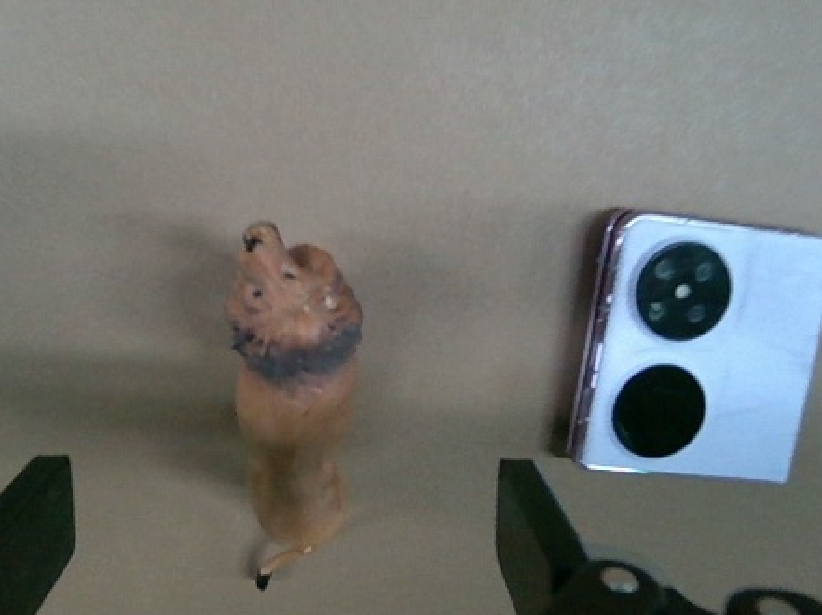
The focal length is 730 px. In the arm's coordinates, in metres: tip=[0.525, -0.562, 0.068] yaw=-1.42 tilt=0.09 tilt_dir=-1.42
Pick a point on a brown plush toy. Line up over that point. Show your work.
Brown plush toy: at (295, 315)
Where the gripper would land: (284, 466)
Error right in the image ≈ 0.003 m
Error up in the image ≈ 0.045 m
Image right, in the arm's axes = (cos(yaw), sin(yaw)) = (cos(-1.42), sin(-1.42)) = (0.150, -0.989)
Image up, in the arm's axes = (-sin(yaw), cos(yaw)) = (0.989, 0.150)
Move = error right × image right + error up × image up = 0.003 × (0.150, -0.989) + 0.045 × (0.989, 0.150) = (0.045, 0.004) m
Target = tip + move = (0.525, -0.562) + (0.045, 0.004) = (0.570, -0.558) m
Length of the move = √(0.045² + 0.004²) = 0.045 m
Lined up already (within 0.02 m)? 0.045 ≥ 0.02, so no
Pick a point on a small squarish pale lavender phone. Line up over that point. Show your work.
Small squarish pale lavender phone: at (709, 308)
Where the gripper would land: (284, 466)
Error right in the image ≈ 0.133 m
Error up in the image ≈ 0.031 m
Image right, in the arm's axes = (cos(yaw), sin(yaw)) = (cos(-1.42), sin(-1.42)) = (0.150, -0.989)
Image up, in the arm's axes = (-sin(yaw), cos(yaw)) = (0.989, 0.150)
Move = error right × image right + error up × image up = 0.133 × (0.150, -0.989) + 0.031 × (0.989, 0.150) = (0.051, -0.127) m
Target = tip + move = (0.525, -0.562) + (0.051, -0.127) = (0.576, -0.689) m
Length of the move = √(0.051² + (-0.127)²) = 0.137 m
Lined up already (within 0.02 m)? 0.137 ≥ 0.02, so no
